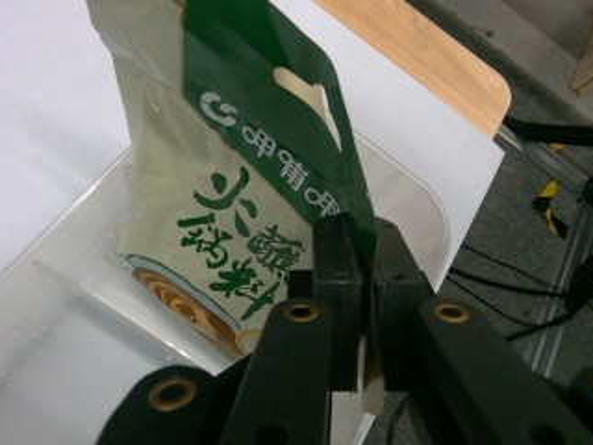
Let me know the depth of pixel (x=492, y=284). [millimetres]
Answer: 1004 millimetres.
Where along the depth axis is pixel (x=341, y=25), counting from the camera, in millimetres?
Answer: 312 millimetres.
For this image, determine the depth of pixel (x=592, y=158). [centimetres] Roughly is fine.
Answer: 119 centimetres.
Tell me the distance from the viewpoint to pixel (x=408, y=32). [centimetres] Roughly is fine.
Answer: 35 centimetres.
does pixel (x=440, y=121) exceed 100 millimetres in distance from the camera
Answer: Yes.
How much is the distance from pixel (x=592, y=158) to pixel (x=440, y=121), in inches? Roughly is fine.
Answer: 47 inches.
